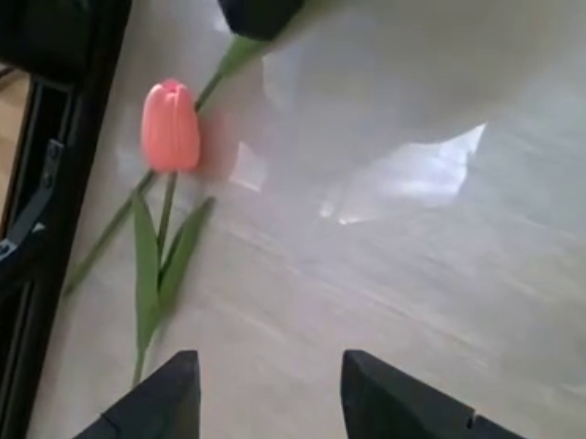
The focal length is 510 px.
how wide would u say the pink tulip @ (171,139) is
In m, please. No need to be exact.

0.03 metres

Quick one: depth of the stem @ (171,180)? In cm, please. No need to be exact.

30 centimetres

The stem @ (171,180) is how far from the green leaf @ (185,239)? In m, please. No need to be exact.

0.04 metres

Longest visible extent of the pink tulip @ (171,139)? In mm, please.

48 millimetres

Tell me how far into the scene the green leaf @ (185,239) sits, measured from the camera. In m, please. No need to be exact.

0.29 metres

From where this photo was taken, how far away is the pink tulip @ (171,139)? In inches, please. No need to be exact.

11 inches

